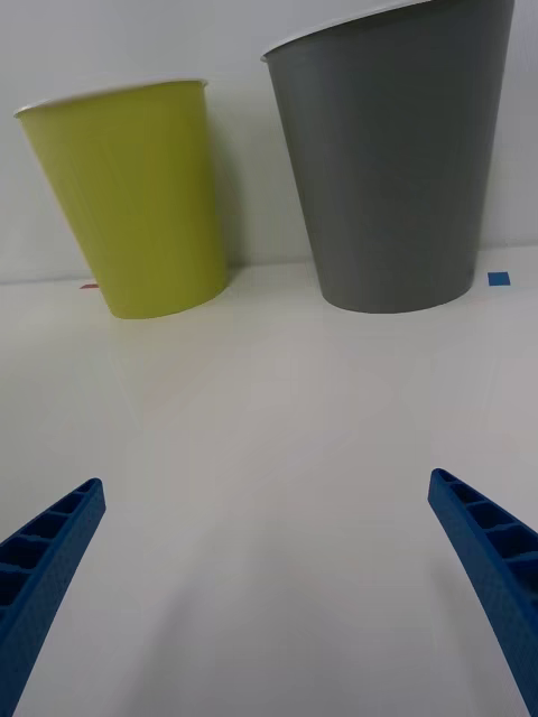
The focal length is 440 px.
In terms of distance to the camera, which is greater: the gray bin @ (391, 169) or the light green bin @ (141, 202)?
The light green bin is farther.

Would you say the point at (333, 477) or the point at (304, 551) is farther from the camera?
It's the point at (333, 477).

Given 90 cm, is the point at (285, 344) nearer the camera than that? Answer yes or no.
yes

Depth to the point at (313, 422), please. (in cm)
28.9 cm from the camera.

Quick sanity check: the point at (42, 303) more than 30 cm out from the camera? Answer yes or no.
yes

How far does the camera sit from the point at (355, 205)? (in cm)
It's about 37.2 cm away.

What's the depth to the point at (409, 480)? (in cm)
Around 23.2 cm.

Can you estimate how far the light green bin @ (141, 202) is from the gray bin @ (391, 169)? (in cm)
Somewhere around 25.2 cm.

